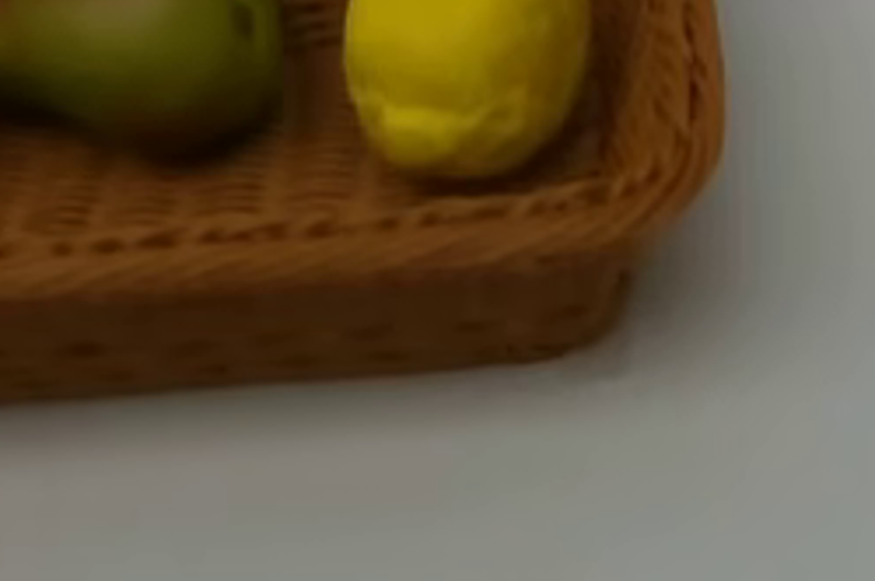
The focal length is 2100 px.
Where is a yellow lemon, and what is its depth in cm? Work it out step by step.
Location: (470, 36)
Opposite edges: (344, 36), (593, 36)
Size in the image = 593 - 344 = 249 px
Real size ≈ 6.8 cm
Depth = focal length · real size / size in the image = 2100 · 6.8 / 249 = 57.3 cm
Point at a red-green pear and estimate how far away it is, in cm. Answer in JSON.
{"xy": [127, 22], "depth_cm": 55.7}
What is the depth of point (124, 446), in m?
0.547
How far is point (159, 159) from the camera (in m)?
0.601
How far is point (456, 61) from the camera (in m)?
0.542
